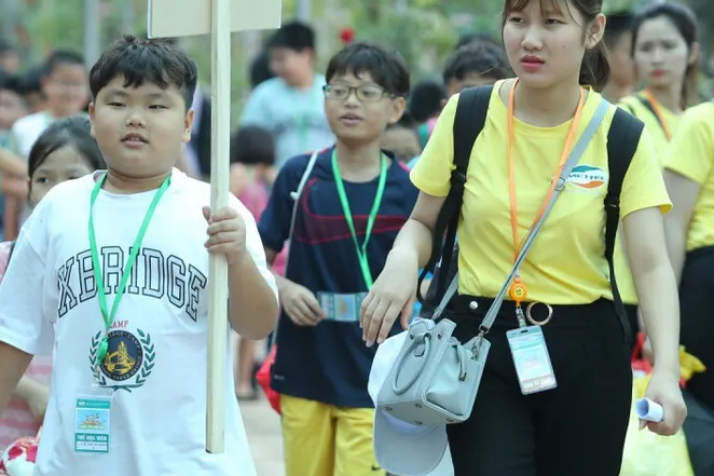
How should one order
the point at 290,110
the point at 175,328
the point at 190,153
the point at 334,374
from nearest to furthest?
the point at 175,328
the point at 334,374
the point at 290,110
the point at 190,153

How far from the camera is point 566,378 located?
773cm

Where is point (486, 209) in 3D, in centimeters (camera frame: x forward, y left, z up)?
(785, -26, 6)

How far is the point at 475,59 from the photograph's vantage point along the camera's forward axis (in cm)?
1210

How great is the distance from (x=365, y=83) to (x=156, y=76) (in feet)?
10.0

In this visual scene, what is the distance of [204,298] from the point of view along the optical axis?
7.53 meters

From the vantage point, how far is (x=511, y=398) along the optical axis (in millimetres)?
7793

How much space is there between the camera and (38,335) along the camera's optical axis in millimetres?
7790

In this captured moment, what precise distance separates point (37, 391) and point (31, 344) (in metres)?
1.53

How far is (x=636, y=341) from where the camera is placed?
42.3 feet

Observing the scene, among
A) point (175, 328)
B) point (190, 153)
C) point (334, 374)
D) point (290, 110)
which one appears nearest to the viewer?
point (175, 328)

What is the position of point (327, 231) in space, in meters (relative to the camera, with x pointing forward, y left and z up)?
(10.62, 0.08, 0.02)

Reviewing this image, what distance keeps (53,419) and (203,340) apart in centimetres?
33

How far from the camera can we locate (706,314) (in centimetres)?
1132

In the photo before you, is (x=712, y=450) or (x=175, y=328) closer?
(x=175, y=328)

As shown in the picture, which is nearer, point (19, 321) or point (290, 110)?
point (19, 321)

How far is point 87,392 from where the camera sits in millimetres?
7448

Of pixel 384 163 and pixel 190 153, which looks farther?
pixel 190 153

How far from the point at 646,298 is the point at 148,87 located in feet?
3.61

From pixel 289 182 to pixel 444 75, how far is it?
1.69 meters

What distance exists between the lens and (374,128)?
1066cm

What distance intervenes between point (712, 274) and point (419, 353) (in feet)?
12.4

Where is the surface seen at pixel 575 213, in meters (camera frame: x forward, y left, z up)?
(7.77, -0.44, 0.05)
